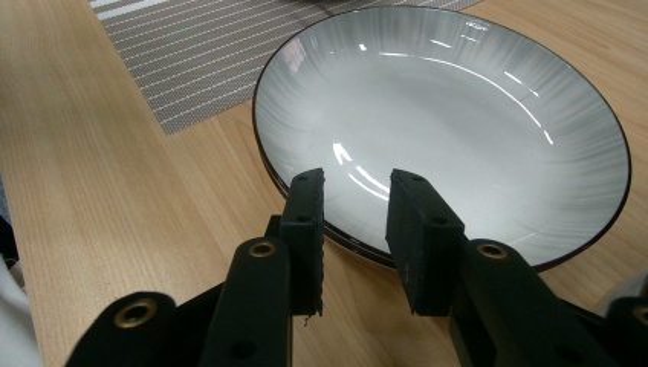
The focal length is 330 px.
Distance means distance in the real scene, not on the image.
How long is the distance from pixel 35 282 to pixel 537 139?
26.0cm

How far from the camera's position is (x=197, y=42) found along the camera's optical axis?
0.833 ft

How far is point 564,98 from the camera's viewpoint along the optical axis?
7.15 inches

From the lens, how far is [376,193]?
170 millimetres

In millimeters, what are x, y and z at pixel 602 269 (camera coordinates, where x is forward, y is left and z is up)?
(159, -135, -42)

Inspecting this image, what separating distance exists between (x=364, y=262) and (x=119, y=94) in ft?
0.635

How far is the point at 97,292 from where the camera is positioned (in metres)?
0.147

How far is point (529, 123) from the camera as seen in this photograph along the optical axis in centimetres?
19.0

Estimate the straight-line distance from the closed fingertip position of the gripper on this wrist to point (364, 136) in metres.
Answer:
0.085

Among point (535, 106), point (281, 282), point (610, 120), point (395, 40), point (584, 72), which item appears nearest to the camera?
point (281, 282)

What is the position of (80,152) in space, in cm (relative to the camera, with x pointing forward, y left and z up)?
(19.2, 14.2, 1.8)

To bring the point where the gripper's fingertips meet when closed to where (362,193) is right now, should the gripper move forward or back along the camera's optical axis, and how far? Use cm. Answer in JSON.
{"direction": "forward", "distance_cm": 5.6}

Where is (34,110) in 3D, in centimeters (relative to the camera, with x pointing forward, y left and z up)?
(21.0, 18.4, 4.6)

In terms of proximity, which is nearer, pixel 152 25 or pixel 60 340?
pixel 60 340

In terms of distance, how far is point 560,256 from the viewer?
0.120m

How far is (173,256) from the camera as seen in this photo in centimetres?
15.8

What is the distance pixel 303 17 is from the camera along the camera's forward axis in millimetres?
277

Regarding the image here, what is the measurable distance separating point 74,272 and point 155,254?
0.036 metres

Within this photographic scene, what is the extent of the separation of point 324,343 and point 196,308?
87 mm

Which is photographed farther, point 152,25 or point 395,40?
point 152,25

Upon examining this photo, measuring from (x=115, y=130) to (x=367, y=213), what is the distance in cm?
16.1

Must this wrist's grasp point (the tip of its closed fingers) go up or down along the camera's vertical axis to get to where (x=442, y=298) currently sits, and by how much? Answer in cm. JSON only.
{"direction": "down", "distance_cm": 2.0}

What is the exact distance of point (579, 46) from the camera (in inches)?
10.48

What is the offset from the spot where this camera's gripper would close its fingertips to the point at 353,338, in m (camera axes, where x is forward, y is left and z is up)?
(0.027, -0.004, -0.059)

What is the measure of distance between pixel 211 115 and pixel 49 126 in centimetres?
9.8

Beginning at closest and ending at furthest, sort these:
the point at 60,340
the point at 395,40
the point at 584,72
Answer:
the point at 60,340 < the point at 395,40 < the point at 584,72

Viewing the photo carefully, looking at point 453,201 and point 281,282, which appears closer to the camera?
point 281,282
